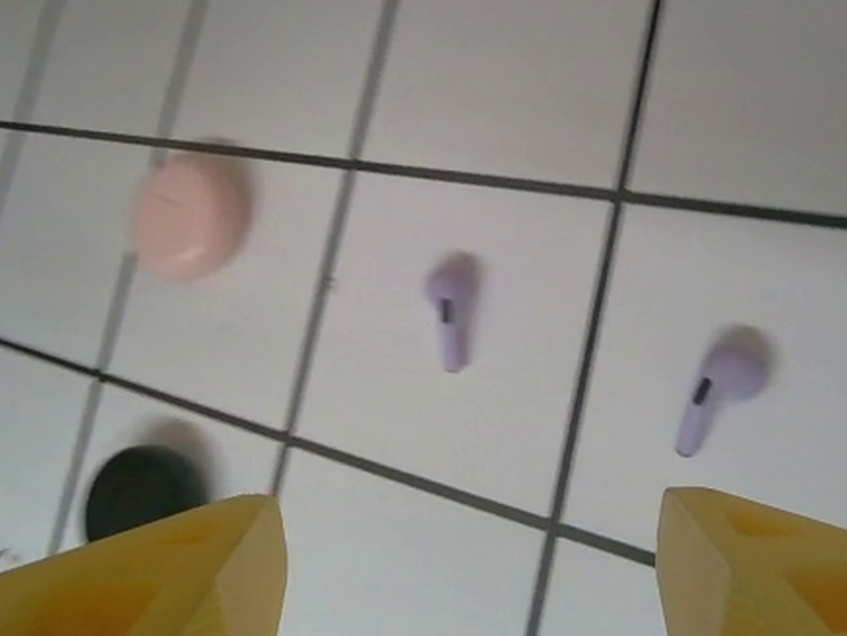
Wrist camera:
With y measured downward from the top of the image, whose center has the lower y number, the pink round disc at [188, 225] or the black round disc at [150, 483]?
the pink round disc
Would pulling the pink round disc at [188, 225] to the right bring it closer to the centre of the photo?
yes
